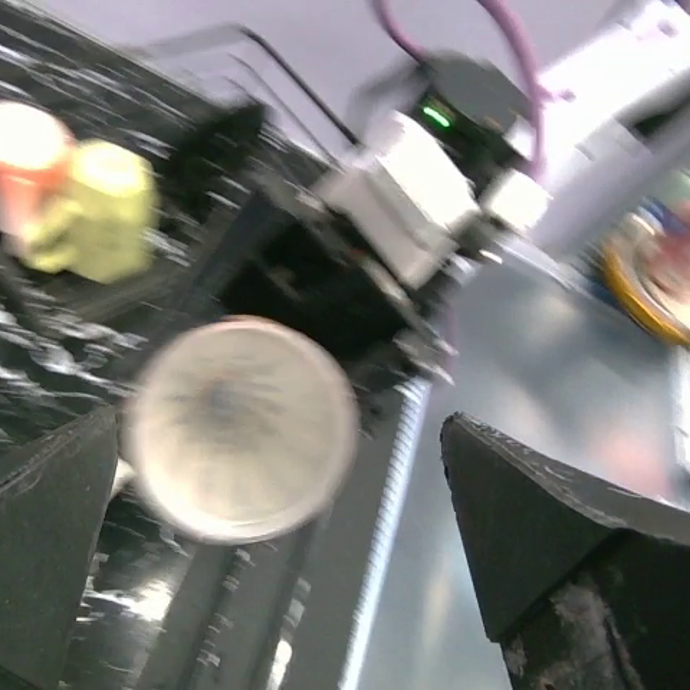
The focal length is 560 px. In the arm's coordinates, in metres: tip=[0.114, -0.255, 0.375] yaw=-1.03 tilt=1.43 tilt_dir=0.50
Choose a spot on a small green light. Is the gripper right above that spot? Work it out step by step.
Small green light: pixel (431, 114)
Spot straight below the gripper: (247, 461)
Error right in the image ≈ 0.075 m
Error up in the image ≈ 0.174 m
Image right, in the arm's axes = (cos(yaw), sin(yaw)) = (cos(-1.03), sin(-1.03)) = (0.515, -0.857)
Image up, in the arm's axes = (-sin(yaw), cos(yaw)) = (0.857, 0.515)
Move = error right × image right + error up × image up = 0.075 × (0.515, -0.857) + 0.174 × (0.857, 0.515) = (0.188, 0.025) m
Target = tip + move = (0.114, -0.255) + (0.188, 0.025) = (0.302, -0.230) m
Distance to move = √(0.188² + 0.025²) = 0.190 m
Lined up (within 0.02 m)? 0.190 ≥ 0.02, so no
